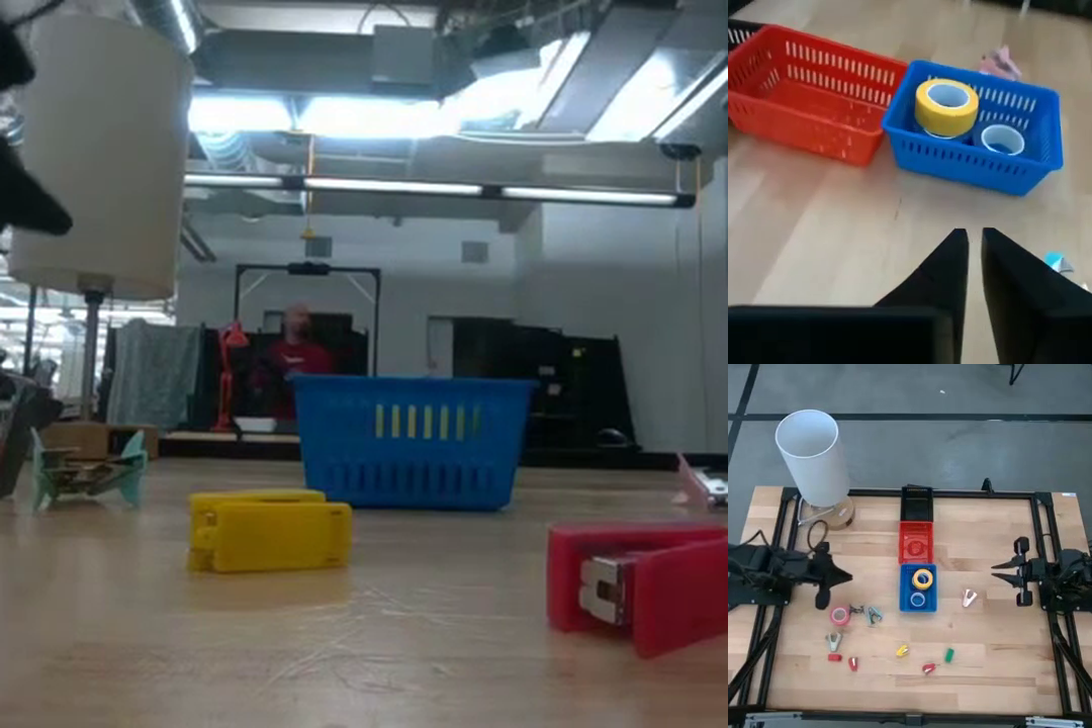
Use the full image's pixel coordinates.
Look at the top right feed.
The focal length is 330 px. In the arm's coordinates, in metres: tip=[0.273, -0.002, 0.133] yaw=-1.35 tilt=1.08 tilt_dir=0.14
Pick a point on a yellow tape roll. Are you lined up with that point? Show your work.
Yellow tape roll: at (946, 106)
Going straight down, the gripper lands at: (927, 357)
Offset right in the image ~ 0.010 m
Offset up in the image ~ 0.222 m
Image right, in the arm's axes = (cos(yaw), sin(yaw)) = (cos(-1.35), sin(-1.35)) = (0.219, -0.976)
Image up, in the arm's axes = (-sin(yaw), cos(yaw)) = (0.976, 0.219)
Move = offset right * image right + offset up * image up = 0.010 * (0.219, -0.976) + 0.222 * (0.976, 0.219) = (0.219, 0.039) m
New position = tip + move = (0.273, -0.002) + (0.219, 0.039) = (0.492, 0.037) m
Distance to move = sqrt(0.219**2 + 0.039**2) = 0.222 m
Lined up (within 0.02 m)? 0.222 >= 0.02, so no
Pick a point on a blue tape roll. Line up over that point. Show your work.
Blue tape roll: at (1001, 139)
Going straight down, the gripper lands at: (927, 357)
Offset right in the image ~ 0.069 m
Offset up in the image ~ 0.201 m
Image right, in the arm's axes = (cos(yaw), sin(yaw)) = (cos(-1.35), sin(-1.35)) = (0.219, -0.976)
Image up, in the arm's axes = (-sin(yaw), cos(yaw)) = (0.976, 0.219)
Move = offset right * image right + offset up * image up = 0.069 * (0.219, -0.976) + 0.201 * (0.976, 0.219) = (0.211, -0.023) m
New position = tip + move = (0.273, -0.002) + (0.211, -0.023) = (0.484, -0.025) m
Distance to move = sqrt(0.211**2 + (-0.023)**2) = 0.212 m
Lined up already (within 0.02 m)? 0.212 >= 0.02, so no
